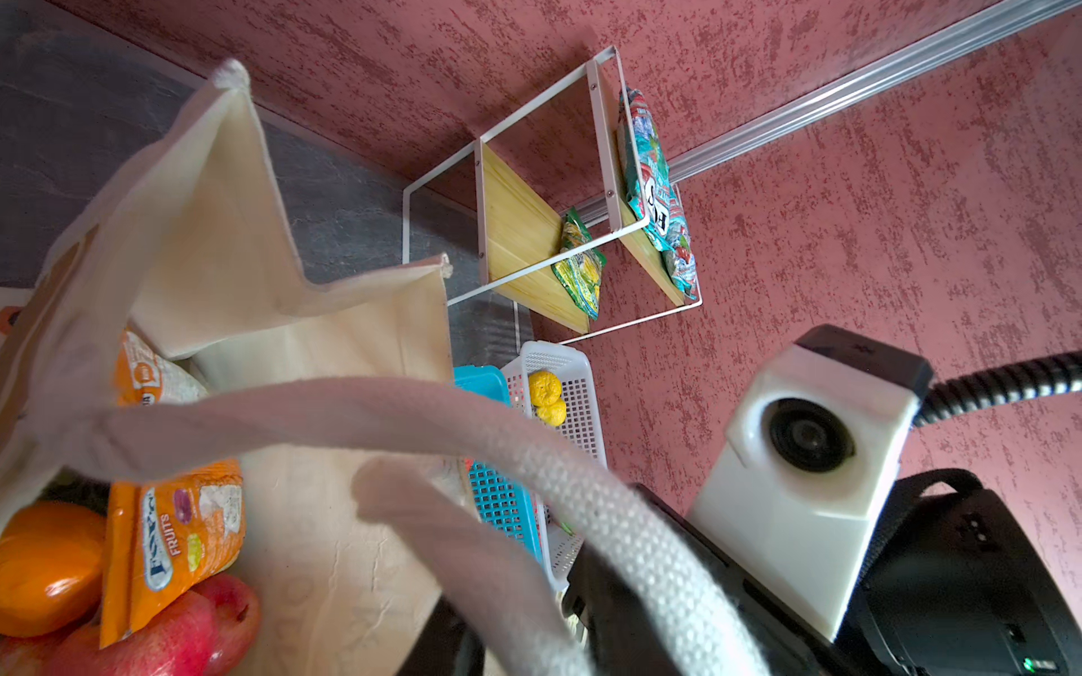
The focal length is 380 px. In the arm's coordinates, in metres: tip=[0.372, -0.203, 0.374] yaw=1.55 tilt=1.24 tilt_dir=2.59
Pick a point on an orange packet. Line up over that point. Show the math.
Orange packet: at (174, 524)
Going straight down, the gripper lands at: (185, 555)
Gap right in the picture: about -0.010 m
Gap up in the picture: about 0.014 m
Picture right, in the arm's axes = (cos(yaw), sin(yaw)) = (cos(1.55), sin(1.55)) = (0.021, 1.000)
Picture up, in the arm's axes = (-sin(yaw), cos(yaw)) = (-1.000, 0.021)
Move = gap right * picture right + gap up * picture up = -0.010 * (0.021, 1.000) + 0.014 * (-1.000, 0.021) = (-0.014, -0.010) m
New position = tip + move = (0.372, -0.203) + (-0.014, -0.010) = (0.358, -0.213) m
Distance to move = sqrt((-0.014)^2 + (-0.010)^2) = 0.017 m
Lined up before moving (within 0.02 m)? 0.017 < 0.02, so yes
